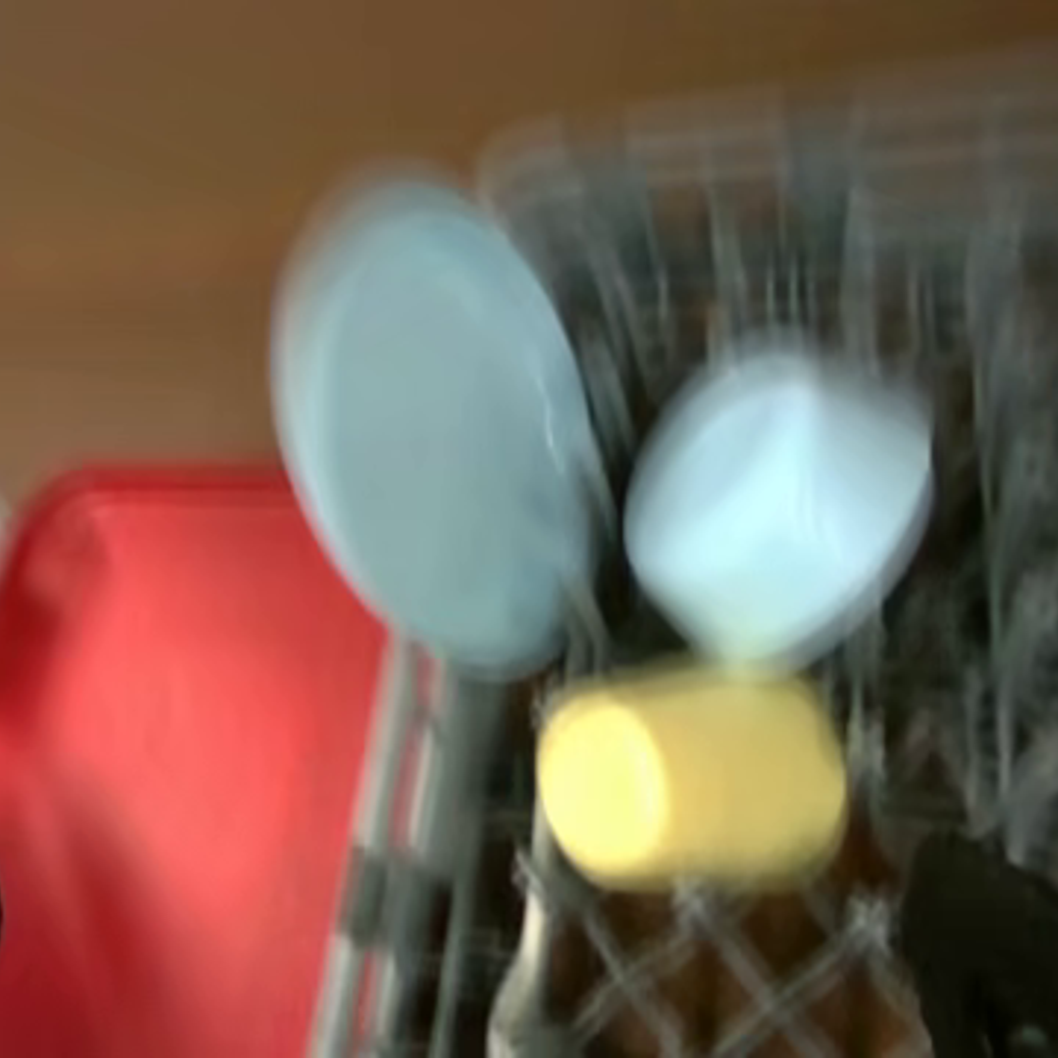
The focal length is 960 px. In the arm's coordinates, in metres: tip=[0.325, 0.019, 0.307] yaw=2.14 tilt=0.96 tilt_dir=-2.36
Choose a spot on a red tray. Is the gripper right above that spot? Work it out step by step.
Red tray: pixel (148, 733)
Where the gripper would land: (687, 997)
Offset right in the picture ~ -0.262 m
Offset up in the picture ~ 0.126 m
Picture right, in the arm's axes = (cos(yaw), sin(yaw)) = (cos(2.14), sin(2.14)) = (-0.539, 0.842)
Picture up, in the arm's axes = (-sin(yaw), cos(yaw)) = (-0.842, -0.539)
Move = offset right * picture right + offset up * picture up = -0.262 * (-0.539, 0.842) + 0.126 * (-0.842, -0.539) = (0.035, -0.289) m
Target = tip + move = (0.325, 0.019) + (0.035, -0.289) = (0.360, -0.270) m
Distance to move = sqrt(0.035**2 + (-0.289)**2) = 0.291 m
Lined up (within 0.02 m)? 0.291 >= 0.02, so no
